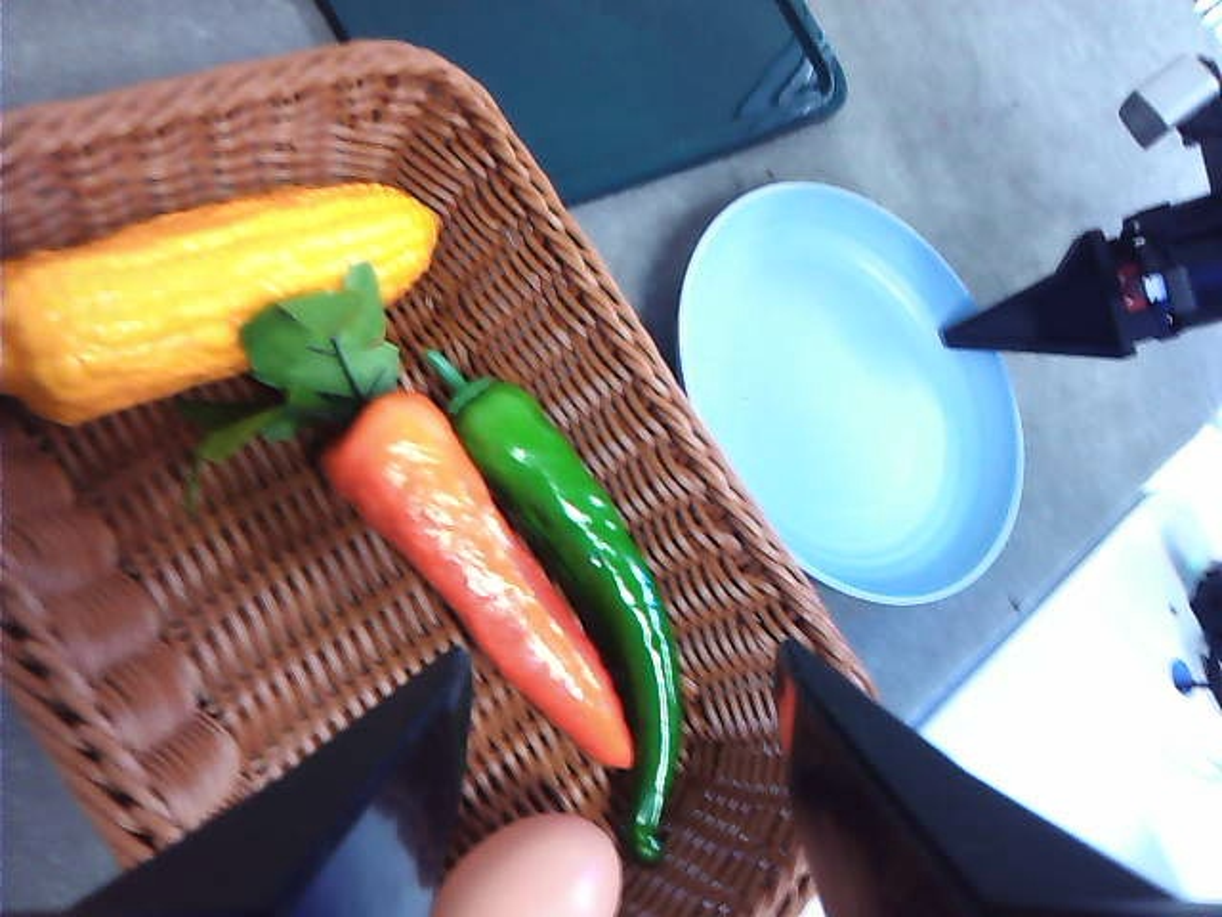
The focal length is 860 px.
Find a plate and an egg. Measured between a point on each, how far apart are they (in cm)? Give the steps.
Plate: at (871, 438), depth ≈ 42.2 cm
Egg: at (548, 864), depth ≈ 24.6 cm
Gap in the image plane ≈ 18.6 cm
Depth gap = 42.2 - 24.6 = 17.6 cm
Total distance = sqrt(gap in the image plane^2 + depth gap^2) = sqrt(18.6^2 + 17.6^2) = 25.6 cm
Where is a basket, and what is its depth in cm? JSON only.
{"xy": [188, 650], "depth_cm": 25.0}
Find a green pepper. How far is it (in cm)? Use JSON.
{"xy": [569, 520], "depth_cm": 28.9}
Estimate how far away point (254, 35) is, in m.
0.326
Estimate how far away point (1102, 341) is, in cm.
40.9
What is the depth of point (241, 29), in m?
0.324
